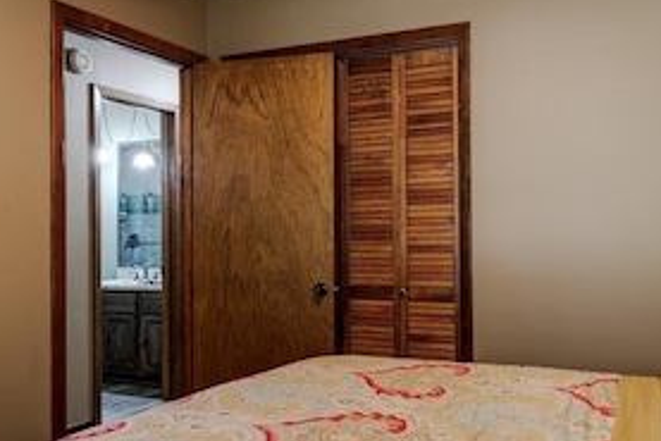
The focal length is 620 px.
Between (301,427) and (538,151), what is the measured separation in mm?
1843

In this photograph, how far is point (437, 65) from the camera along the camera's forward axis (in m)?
3.06

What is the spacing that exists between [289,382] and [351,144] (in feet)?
5.51

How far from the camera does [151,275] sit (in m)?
5.70

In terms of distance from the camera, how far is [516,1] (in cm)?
280

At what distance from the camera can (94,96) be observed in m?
3.98

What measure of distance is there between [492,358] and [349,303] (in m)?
0.81

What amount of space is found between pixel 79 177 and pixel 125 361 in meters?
1.74

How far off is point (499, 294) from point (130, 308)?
316 centimetres

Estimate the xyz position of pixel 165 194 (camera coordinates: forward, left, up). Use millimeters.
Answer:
(3930, 962, 157)

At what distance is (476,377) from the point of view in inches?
73.5

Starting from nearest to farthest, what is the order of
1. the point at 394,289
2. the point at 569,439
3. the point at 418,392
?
the point at 569,439 → the point at 418,392 → the point at 394,289

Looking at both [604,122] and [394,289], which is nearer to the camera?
[604,122]

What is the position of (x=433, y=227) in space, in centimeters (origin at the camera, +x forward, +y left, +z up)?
(306, -53, -4)

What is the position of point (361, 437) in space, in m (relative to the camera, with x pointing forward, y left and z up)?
(1.36, -0.08, -0.48)

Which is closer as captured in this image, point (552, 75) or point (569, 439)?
point (569, 439)

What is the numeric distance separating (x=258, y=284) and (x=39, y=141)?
48.5 inches

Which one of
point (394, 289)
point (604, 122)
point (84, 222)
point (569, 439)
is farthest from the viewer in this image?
point (84, 222)

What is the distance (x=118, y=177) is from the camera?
5744mm

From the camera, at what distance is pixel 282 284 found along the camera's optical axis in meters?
3.33

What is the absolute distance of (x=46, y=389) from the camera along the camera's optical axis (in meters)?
2.76

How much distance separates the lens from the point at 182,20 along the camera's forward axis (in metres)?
3.52
